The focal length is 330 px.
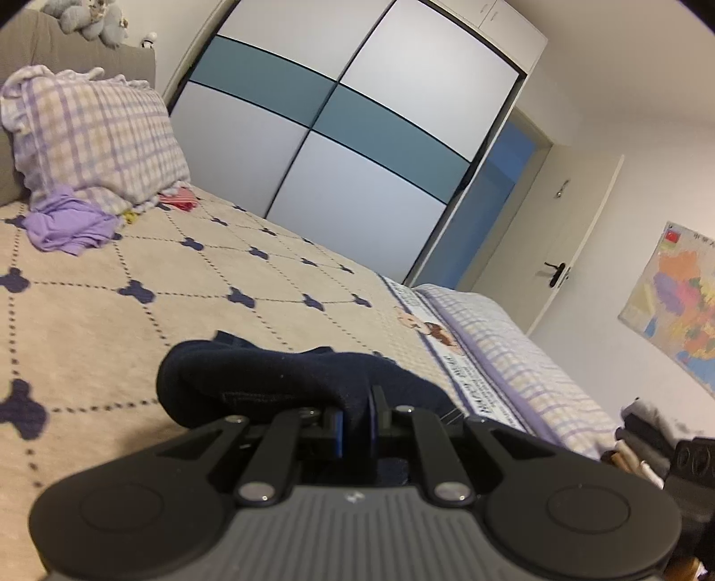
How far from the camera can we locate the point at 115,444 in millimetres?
211

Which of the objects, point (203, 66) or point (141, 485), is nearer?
point (141, 485)

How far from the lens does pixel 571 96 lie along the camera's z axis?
1.866 m

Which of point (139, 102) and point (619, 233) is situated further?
point (619, 233)

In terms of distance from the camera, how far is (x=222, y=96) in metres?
1.321

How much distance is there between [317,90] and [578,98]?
2154 mm

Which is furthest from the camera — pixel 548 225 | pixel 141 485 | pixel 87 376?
pixel 548 225

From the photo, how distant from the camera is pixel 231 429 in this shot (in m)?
0.084

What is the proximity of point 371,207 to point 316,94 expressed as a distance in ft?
2.184

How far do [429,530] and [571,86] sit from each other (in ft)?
9.970

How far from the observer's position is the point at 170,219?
2.369 feet

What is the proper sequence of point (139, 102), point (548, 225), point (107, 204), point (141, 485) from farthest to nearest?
point (548, 225) → point (139, 102) → point (107, 204) → point (141, 485)

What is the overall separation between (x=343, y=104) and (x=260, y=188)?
0.602 metres

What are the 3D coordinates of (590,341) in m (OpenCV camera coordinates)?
(1.380, 0.151, 1.609)

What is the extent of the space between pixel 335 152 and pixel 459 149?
67.8 centimetres

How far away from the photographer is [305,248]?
111.9 cm

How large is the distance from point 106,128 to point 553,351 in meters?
2.293

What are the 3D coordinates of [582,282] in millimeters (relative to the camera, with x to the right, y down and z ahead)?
(1434, -209, 1745)

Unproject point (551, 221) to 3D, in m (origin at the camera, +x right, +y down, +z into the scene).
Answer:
(1.398, -0.667, 2.024)

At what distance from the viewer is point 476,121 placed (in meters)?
1.548

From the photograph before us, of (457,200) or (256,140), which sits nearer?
(256,140)

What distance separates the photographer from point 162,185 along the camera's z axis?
73.1 centimetres

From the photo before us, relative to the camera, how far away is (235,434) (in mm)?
82
